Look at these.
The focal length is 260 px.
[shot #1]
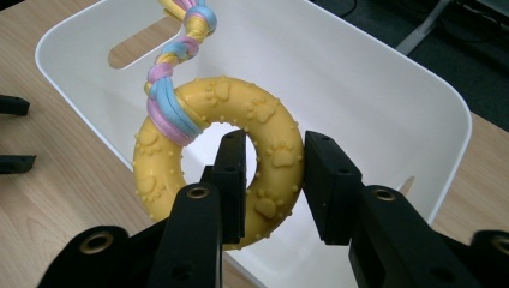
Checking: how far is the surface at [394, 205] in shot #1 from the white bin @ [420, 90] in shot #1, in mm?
161
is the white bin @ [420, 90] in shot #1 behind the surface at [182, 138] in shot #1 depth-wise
Yes.
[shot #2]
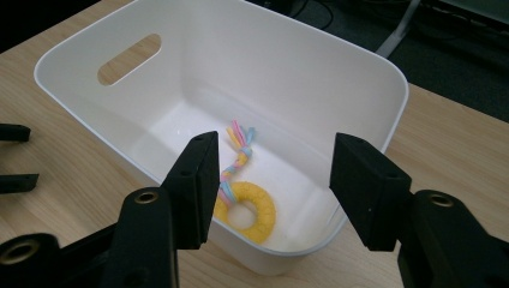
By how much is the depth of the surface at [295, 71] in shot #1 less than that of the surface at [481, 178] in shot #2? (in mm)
48
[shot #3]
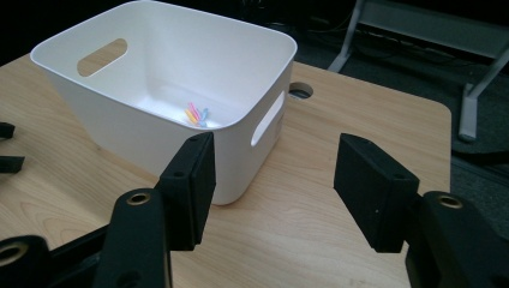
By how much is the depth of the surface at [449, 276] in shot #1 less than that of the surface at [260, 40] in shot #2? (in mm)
223
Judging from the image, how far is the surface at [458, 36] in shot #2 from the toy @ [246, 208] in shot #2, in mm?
1783
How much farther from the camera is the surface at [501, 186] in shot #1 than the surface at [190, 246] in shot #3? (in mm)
229
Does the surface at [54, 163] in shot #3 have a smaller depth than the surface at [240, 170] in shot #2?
No.
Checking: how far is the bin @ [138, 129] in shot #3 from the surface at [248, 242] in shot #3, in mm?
168
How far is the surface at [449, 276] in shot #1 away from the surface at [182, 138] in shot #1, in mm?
85
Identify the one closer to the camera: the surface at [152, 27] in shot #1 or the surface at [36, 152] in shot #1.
surface at [36, 152] in shot #1
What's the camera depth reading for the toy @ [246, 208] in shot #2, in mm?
290
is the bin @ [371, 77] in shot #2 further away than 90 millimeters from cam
Yes.
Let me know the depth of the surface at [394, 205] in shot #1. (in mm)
65
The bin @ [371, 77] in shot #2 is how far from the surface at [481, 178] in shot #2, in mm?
222
